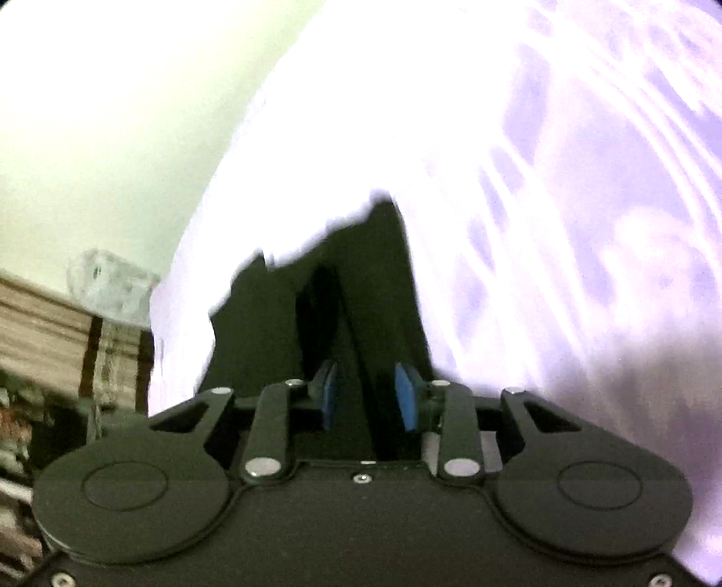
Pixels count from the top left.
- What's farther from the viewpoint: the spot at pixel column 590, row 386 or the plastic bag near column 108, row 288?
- The plastic bag near column 108, row 288.
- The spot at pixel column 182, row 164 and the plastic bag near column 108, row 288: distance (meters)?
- Around 0.797 m.
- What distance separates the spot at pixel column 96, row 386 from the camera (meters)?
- Around 1.217 m.
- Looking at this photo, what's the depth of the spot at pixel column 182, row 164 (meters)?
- Around 1.260 m.
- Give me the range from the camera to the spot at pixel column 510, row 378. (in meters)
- Around 0.134 m.
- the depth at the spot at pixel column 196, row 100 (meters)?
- Around 1.079 m.
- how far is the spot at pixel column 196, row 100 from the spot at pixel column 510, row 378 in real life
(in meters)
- Around 1.458 m.
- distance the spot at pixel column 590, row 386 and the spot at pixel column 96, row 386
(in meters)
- Around 1.840 m.
